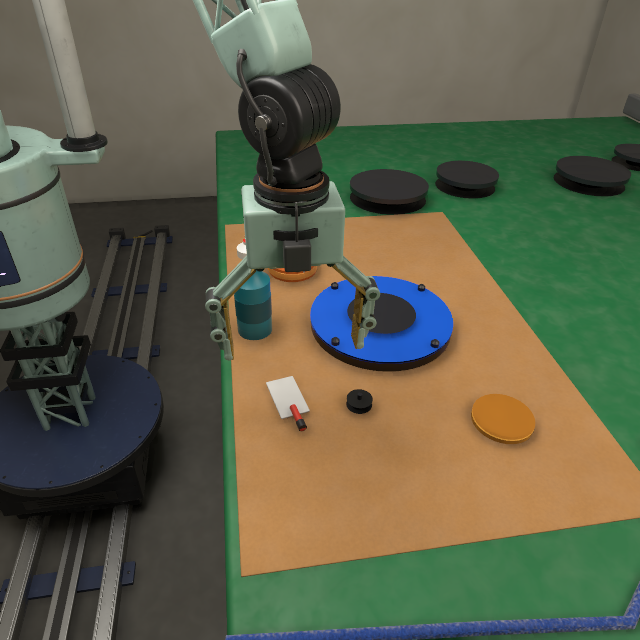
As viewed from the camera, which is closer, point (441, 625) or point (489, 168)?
point (441, 625)

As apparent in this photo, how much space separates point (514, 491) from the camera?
779 mm

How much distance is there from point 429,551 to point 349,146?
59.41 inches

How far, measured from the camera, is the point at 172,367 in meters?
2.03

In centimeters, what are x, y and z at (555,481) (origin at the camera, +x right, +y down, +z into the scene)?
(34.7, 23.8, 79.4)

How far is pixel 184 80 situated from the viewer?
2.82 m

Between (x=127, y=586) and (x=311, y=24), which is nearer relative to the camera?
(x=127, y=586)

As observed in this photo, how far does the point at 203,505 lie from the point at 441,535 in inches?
39.99

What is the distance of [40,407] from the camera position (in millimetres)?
1399

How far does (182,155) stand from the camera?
3.05m

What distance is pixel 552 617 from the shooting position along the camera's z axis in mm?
642

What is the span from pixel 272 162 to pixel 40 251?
2.350 ft

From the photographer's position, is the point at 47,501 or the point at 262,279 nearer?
the point at 262,279

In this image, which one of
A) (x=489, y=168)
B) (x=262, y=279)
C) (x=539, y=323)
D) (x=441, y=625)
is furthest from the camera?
(x=489, y=168)

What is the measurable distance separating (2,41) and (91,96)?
1.431 ft

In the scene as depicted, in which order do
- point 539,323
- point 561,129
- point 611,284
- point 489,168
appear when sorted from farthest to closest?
point 561,129 > point 489,168 > point 611,284 > point 539,323

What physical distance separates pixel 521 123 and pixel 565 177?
623mm

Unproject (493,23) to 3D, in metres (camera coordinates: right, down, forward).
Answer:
(0.933, -1.594, 2.893)

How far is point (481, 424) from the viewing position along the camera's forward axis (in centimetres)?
86.2

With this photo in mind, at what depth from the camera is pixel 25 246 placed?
1063 mm

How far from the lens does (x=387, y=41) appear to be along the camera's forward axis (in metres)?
2.86

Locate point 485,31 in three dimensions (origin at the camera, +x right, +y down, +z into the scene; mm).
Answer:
(895, -1561, 2911)

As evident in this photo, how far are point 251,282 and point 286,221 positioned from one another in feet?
1.19
